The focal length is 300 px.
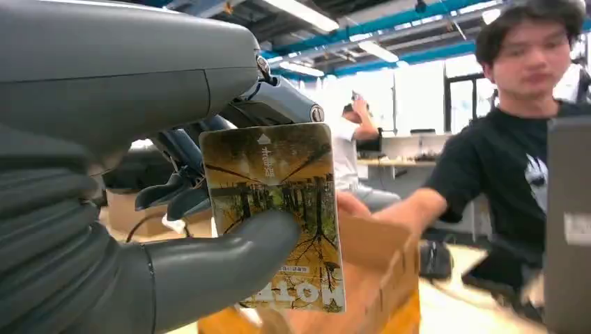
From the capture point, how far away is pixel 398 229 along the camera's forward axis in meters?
0.349

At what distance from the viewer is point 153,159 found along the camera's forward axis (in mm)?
775

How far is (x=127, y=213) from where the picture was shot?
803 millimetres

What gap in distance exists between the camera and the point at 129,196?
2.594 feet

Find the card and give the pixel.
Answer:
[272, 167]
